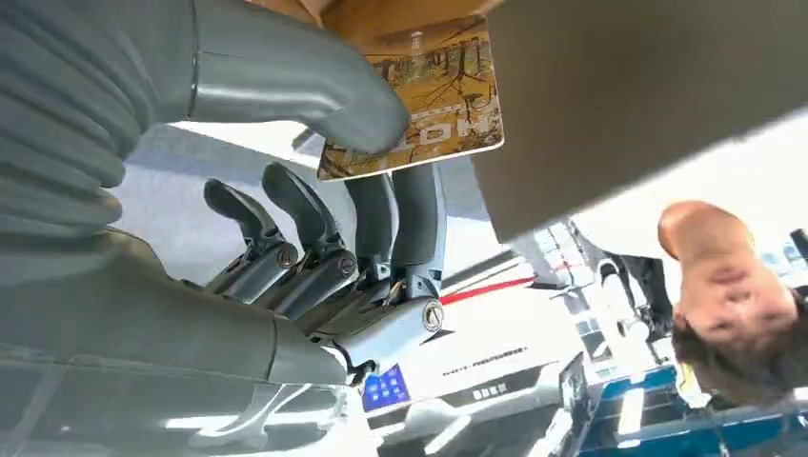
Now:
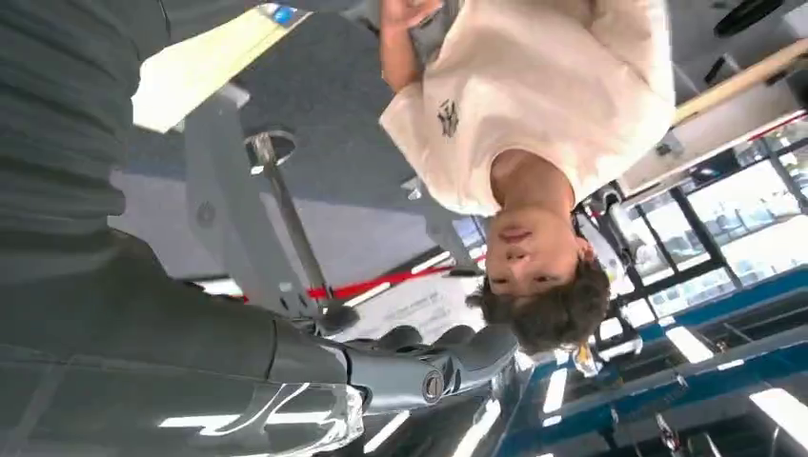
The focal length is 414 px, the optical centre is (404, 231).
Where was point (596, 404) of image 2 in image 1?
[679, 431]
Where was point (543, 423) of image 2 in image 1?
[618, 445]
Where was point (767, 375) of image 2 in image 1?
out of view
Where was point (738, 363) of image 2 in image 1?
out of view
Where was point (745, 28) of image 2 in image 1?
out of view
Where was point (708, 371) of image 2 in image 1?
out of view
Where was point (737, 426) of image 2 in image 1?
out of view
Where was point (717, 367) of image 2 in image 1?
out of view
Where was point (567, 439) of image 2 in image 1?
out of view
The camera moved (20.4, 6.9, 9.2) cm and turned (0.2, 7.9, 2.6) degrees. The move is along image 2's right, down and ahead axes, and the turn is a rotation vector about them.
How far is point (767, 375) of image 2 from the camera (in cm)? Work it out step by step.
Match in image 1: out of view, so can't triangulate
Depth ≈ 309.8 cm
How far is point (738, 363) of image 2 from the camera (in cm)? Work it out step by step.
Match in image 1: out of view, so can't triangulate
Depth ≈ 321.3 cm
